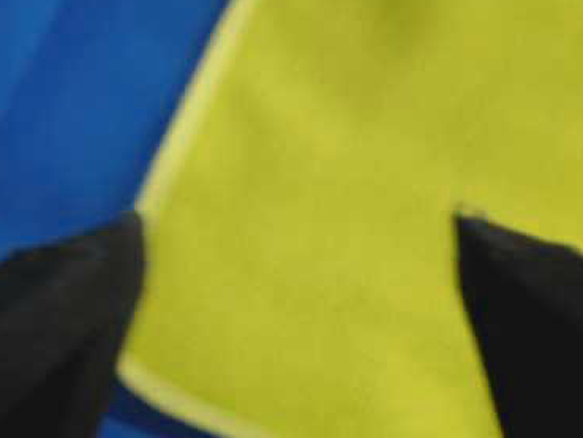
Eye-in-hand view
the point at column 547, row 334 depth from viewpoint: 120 mm
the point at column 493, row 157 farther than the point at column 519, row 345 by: 118 mm
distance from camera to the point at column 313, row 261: 242 mm
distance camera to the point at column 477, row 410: 235 mm
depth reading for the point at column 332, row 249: 243 mm
